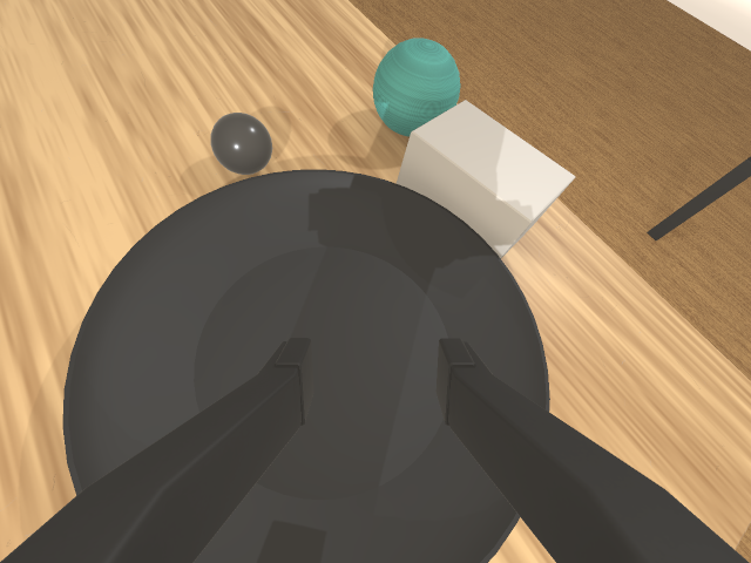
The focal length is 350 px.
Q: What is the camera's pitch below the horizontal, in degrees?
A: 59
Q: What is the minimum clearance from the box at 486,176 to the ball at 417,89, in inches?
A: 0.4
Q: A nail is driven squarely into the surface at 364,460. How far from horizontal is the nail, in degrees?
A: 90
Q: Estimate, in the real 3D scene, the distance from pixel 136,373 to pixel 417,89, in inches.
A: 9.3
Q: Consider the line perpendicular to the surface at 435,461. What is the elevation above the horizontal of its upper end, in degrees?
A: 64
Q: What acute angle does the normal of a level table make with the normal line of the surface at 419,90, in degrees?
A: 60
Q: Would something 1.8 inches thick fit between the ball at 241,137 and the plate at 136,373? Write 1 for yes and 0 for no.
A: 0
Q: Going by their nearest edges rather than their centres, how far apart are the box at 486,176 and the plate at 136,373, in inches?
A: 0.3
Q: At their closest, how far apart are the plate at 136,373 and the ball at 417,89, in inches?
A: 2.5
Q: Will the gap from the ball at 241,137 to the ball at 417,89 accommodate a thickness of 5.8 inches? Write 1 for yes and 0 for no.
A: 0
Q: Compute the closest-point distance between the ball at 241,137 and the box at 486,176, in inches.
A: 3.4
